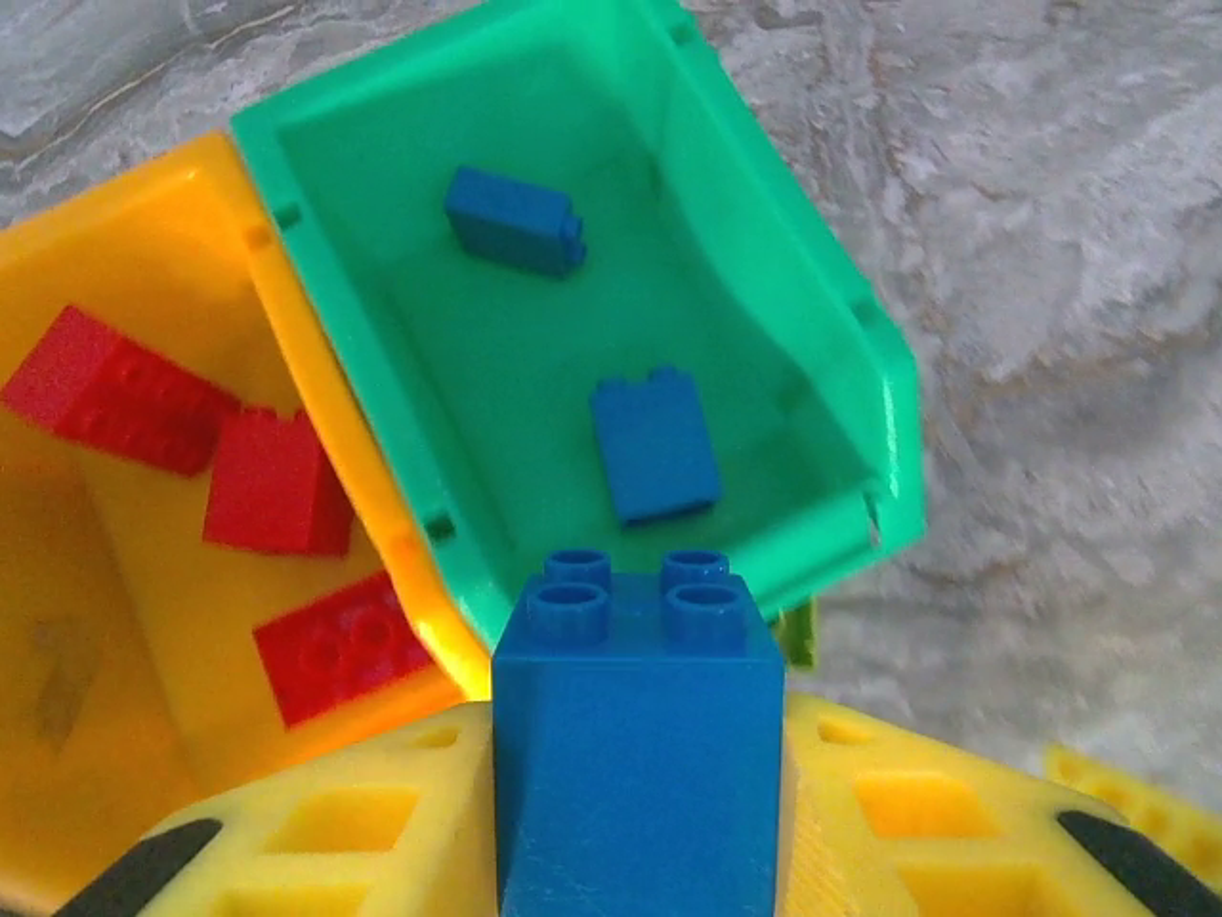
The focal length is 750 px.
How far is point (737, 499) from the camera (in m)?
0.245
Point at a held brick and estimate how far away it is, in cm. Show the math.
Pixel: (636, 736)
Opposite edges: (495, 733), (781, 733)
Apparent size = 781 - 495 = 286 px
Actual size ≈ 3.0 cm
Depth = focal length * actual size / apparent size = 750 * 3.0 / 286 = 7.9 cm
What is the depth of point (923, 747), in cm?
7.4
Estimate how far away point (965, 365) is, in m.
0.256
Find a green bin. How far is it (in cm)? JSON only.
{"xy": [841, 325], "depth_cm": 18.2}
